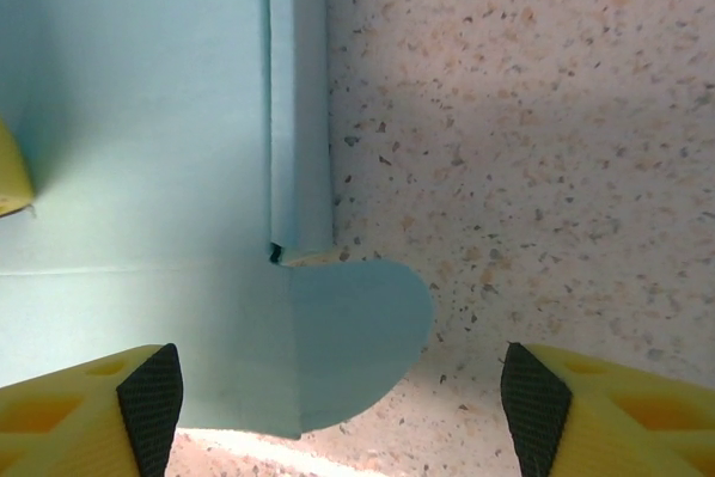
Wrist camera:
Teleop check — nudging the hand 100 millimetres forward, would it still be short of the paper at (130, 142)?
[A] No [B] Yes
A
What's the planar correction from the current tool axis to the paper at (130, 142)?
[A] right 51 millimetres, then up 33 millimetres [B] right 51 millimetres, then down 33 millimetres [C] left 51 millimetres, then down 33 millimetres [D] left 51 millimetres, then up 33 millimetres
D
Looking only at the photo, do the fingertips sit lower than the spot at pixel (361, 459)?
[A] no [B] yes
A
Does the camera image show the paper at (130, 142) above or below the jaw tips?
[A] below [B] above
B
